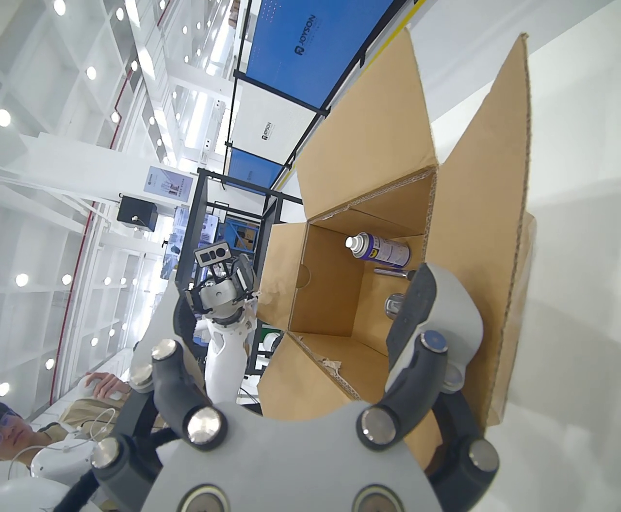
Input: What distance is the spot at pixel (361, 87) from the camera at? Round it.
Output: ~10 in
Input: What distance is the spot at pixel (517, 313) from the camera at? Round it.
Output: ~9 in
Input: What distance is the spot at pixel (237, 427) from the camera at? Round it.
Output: ~2 in
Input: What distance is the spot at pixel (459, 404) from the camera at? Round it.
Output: ~3 in
